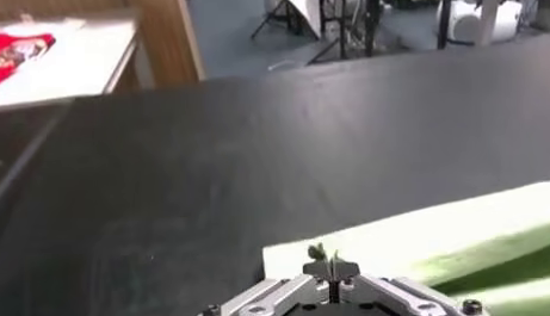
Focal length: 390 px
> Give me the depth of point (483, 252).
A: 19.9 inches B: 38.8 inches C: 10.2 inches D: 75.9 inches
C
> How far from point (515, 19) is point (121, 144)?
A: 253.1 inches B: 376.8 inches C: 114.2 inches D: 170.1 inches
C
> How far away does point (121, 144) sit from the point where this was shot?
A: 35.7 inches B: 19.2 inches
B
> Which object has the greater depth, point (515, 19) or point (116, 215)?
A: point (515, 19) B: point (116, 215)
A
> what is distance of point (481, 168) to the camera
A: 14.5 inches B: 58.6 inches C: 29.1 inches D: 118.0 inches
A
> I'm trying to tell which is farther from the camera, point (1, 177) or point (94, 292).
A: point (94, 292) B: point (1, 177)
B
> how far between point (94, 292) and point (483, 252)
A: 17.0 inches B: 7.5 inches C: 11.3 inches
C
